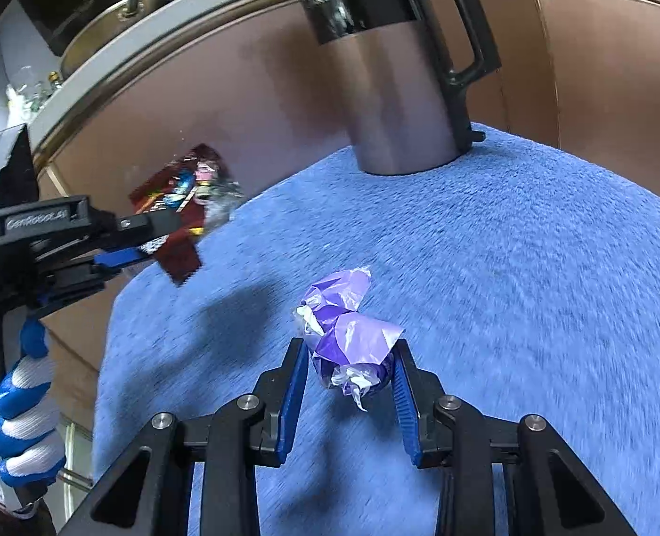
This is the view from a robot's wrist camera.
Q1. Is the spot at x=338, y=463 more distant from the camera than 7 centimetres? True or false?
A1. true

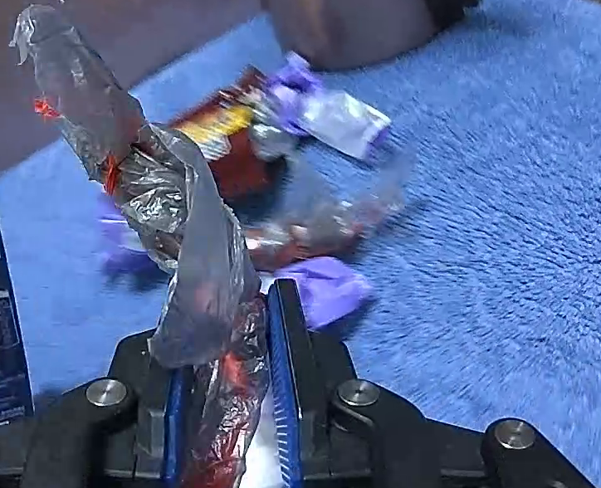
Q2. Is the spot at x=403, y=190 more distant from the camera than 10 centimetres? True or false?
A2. true

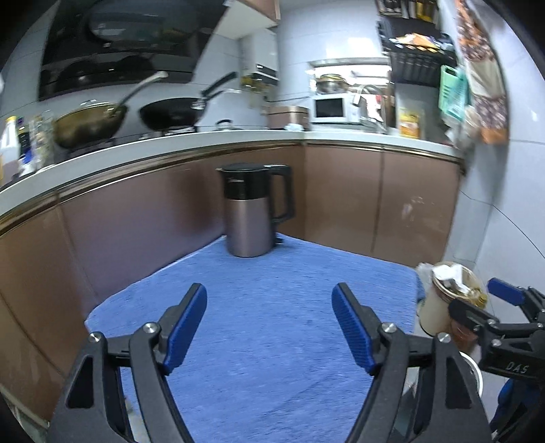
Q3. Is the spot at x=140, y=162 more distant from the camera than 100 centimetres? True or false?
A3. false

